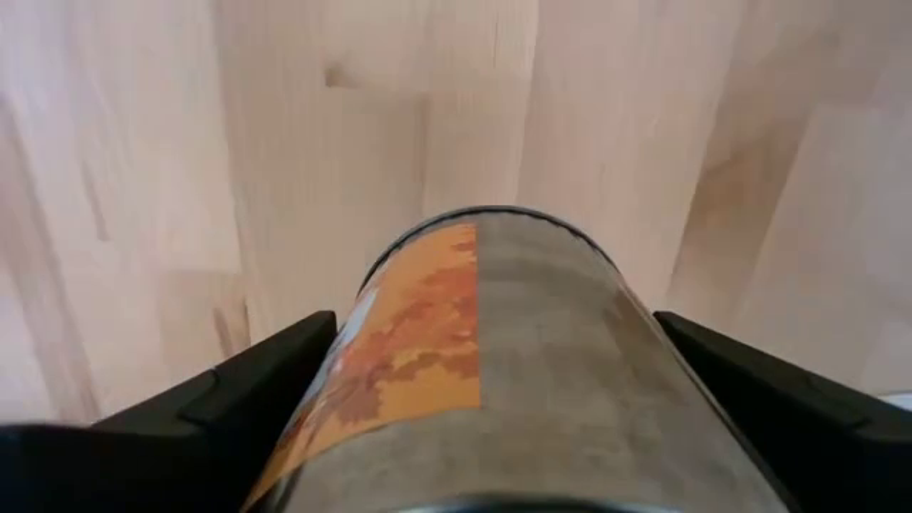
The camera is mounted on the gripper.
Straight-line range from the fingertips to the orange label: 0.049 metres.
